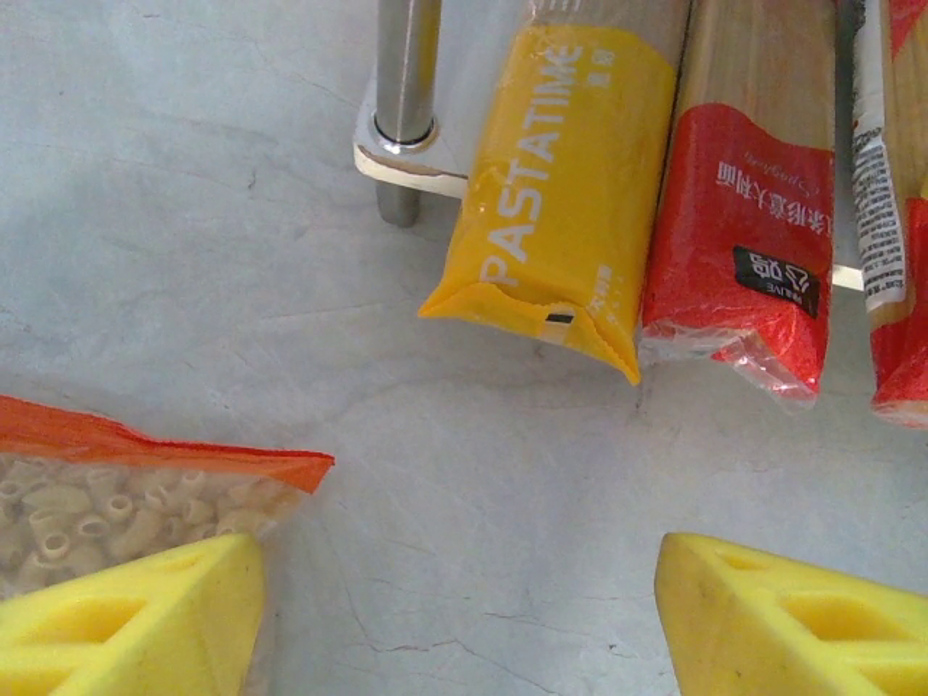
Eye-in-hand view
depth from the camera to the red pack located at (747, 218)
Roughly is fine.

22 centimeters.

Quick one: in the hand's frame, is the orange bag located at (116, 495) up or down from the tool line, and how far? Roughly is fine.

Down 7 centimeters.

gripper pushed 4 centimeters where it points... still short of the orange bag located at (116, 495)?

Yes.

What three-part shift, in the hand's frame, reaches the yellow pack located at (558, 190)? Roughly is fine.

Right 4 centimeters, up 3 centimeters, forward 15 centimeters.

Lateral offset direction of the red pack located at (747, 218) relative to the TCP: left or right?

Right.

